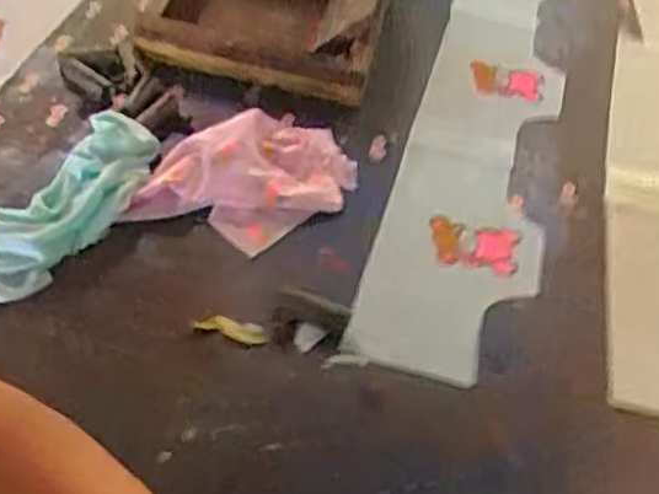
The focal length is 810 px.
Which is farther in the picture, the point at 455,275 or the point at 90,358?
the point at 455,275

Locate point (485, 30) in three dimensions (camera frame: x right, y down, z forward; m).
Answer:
(0.203, -0.284, 1.061)

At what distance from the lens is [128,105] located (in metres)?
0.895

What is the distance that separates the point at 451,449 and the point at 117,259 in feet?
1.109

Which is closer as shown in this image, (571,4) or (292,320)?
(292,320)

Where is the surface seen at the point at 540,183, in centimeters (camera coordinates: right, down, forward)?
(22.0, -6.6, 84.6)

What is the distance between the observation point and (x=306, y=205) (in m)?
0.778

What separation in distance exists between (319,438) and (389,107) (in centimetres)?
42.0

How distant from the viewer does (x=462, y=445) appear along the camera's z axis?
24.85 inches

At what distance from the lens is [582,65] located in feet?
2.913

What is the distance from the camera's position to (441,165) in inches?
34.38

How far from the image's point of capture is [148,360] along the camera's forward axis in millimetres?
664

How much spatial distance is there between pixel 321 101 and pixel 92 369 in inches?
16.31

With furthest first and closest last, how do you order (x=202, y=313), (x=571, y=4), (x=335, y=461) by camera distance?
1. (x=571, y=4)
2. (x=202, y=313)
3. (x=335, y=461)

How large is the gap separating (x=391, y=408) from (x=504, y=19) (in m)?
0.577

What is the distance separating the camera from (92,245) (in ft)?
2.419

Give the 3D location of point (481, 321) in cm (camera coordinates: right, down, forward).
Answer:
(13.8, 6.7, 73.5)

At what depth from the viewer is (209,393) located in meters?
0.646

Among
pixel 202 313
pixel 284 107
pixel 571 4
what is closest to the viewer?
pixel 202 313

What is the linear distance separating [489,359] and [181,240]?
297mm

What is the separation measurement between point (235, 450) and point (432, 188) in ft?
1.173

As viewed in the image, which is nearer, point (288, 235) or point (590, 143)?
point (288, 235)

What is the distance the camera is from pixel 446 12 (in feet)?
3.416
